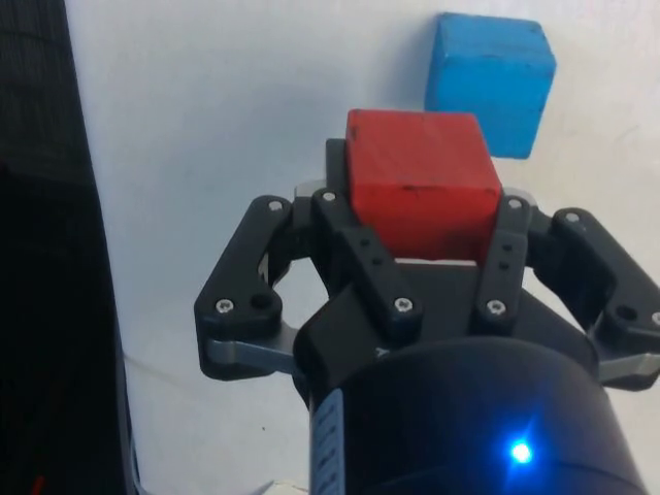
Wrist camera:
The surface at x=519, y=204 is 164 mm above the tabletop.
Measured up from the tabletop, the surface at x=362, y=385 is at 243 mm.
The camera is 318 mm above the tabletop.
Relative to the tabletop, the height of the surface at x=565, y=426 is 253 mm.
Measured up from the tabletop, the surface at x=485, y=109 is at 51 mm.
